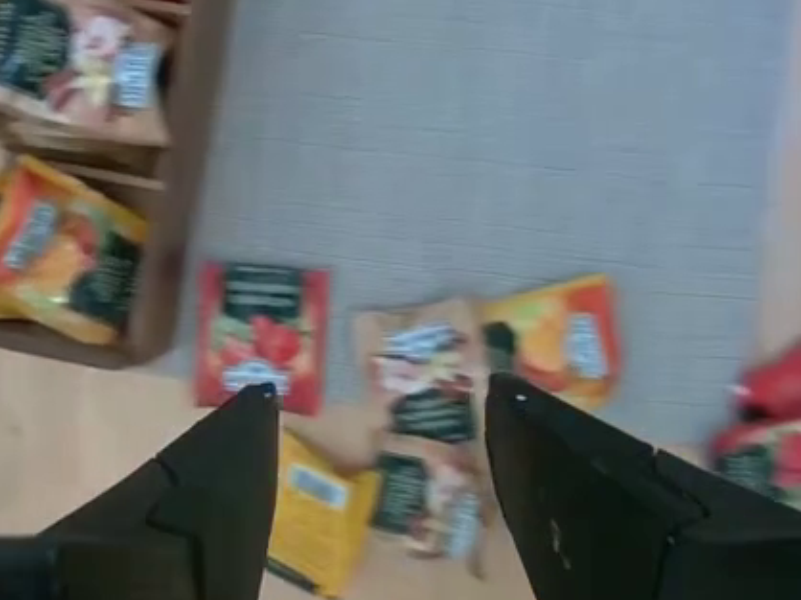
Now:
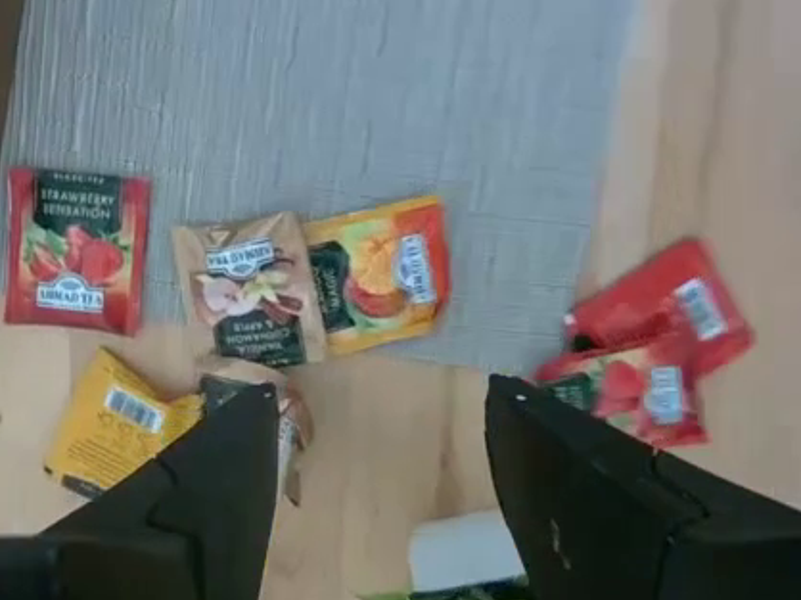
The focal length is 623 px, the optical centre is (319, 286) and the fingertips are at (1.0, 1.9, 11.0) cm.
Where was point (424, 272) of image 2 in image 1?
[593, 348]
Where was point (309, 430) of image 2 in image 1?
[486, 504]
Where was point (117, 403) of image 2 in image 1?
[300, 480]
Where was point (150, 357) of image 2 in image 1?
[329, 435]
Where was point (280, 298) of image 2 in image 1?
[453, 376]
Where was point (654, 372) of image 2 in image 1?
out of view
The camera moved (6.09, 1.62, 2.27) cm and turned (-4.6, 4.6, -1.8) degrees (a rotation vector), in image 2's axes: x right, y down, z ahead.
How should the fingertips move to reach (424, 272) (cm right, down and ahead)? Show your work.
Same point in image 1: (593, 348)
Lens distortion: small
Without the rotation = (593, 348) rotated by (4.6, -4.6, 1.8) degrees = (533, 304)
Parallax in x = 533 - 424 = 109 px
Pixels from centre = 533 - 319 = 214 px
Depth = (focal length * move right - pixels from centre * move ahead) / parallax = (623 * 6.09 - 214 * 2.27) / 109 = (3794.07 - 485.78) / 109 = 3308.29 / 109 = 30.4 cm
Right of the camera = (x - centre x) * depth / focal length = (424 - 319) * 30.4 / 623 = 5.1 cm
Down from the camera = (y - centre y) * depth / focal length = (272 - 286) * 30.4 / 623 = -0.7 cm
Offset = (right, down, depth) - fingertips = (5.1, -0.7, 30.4) - (1.0, 1.9, 11.0) = (4.1, -2.6, 19.4) cm
If I closed now, would that point be between the fingertips? no
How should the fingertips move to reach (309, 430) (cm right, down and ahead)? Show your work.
Same point in image 1: (486, 504)
Lens distortion: small
Without the rotation = (486, 504) rotated by (4.6, -4.6, 1.8) degrees = (424, 450)
Parallax in x = 424 - 309 = 115 px
Pixels from centre = 424 - 319 = 105 px
Depth = (focal length * move right - pixels from centre * move ahead) / parallax = (623 * 6.09 - 105 * 2.27) / 115 = (3794.07 - 238.35) / 115 = 3555.72 / 115 = 30.9 cm
Right of the camera = (x - centre x) * depth / focal length = (309 - 319) * 30.9 / 623 = -0.5 cm
Down from the camera = (y - centre y) * depth / focal length = (430 - 286) * 30.9 / 623 = 7.1 cm
Offset = (right, down, depth) - fingertips = (-0.5, 7.1, 30.9) - (1.0, 1.9, 11.0) = (-1.5, 5.2, 19.9) cm
If I closed now, would that point be between the fingertips? no
